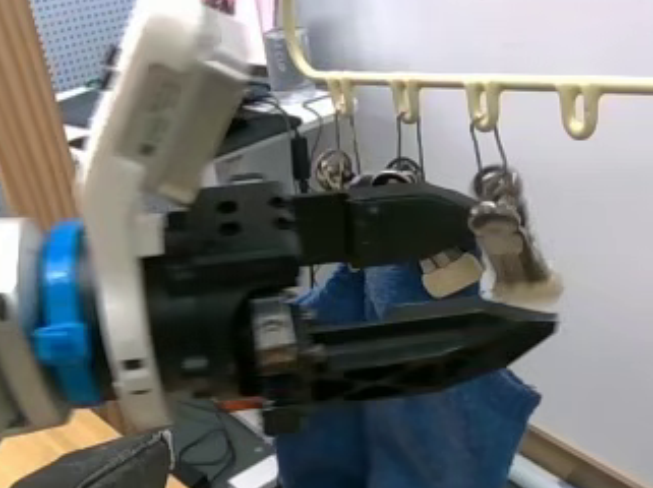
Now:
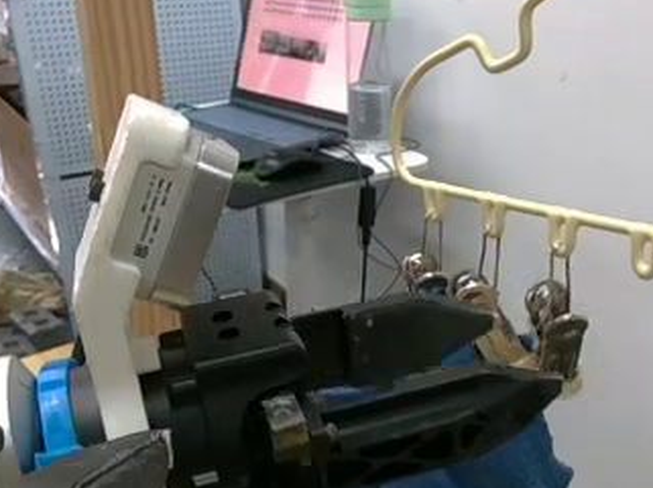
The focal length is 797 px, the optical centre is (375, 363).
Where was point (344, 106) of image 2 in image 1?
[262, 58]
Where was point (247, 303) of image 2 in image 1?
moved
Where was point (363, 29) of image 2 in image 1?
out of view
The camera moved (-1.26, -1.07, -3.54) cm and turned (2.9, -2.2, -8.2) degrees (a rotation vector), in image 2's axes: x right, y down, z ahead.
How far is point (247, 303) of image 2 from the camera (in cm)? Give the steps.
Same point in image 1: it moved, so can't triangulate
Depth by eye ≈ 21.6 cm
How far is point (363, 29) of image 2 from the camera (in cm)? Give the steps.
Same point in image 1: out of view, so can't triangulate
Depth by eye ≈ 124.5 cm
